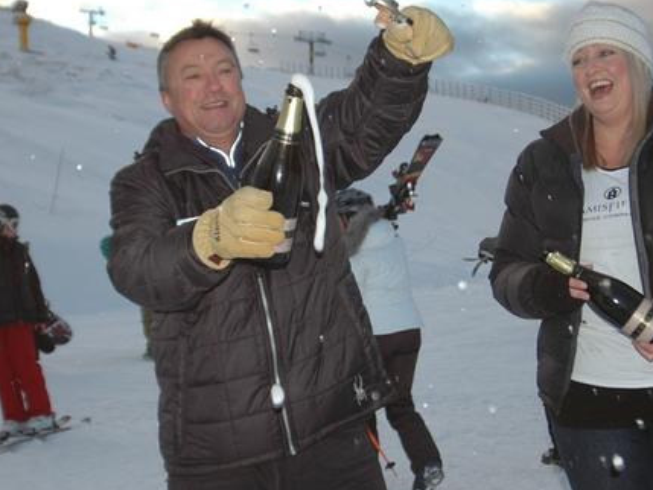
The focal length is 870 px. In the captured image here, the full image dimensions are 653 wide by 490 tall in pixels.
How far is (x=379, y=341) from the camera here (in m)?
5.60

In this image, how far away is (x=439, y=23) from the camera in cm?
283

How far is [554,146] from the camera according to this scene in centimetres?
312

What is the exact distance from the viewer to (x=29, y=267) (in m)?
8.14

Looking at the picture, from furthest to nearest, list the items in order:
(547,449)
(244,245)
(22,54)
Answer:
(22,54) → (547,449) → (244,245)

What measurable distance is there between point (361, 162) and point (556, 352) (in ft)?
3.10

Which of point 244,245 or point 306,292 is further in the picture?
point 306,292

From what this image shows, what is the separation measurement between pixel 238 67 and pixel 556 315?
140cm

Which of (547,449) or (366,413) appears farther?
(547,449)

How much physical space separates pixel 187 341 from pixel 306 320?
38cm

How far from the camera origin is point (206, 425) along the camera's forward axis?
2.71 meters

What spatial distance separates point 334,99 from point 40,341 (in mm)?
6144

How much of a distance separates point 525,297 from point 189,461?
1246mm

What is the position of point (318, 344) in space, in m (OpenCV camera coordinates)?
(-0.02, 0.32, 2.77)

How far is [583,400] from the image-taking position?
2.94 m

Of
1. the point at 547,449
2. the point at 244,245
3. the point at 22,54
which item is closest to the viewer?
the point at 244,245

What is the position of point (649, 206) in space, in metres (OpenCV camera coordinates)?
(1.04, -0.13, 2.82)

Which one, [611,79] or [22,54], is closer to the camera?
[611,79]

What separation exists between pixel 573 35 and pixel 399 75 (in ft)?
2.35

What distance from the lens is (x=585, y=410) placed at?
9.66 feet

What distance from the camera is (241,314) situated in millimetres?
2686

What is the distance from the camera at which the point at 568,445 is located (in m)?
3.01

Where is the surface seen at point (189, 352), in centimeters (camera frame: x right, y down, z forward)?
(-43, 34, 272)
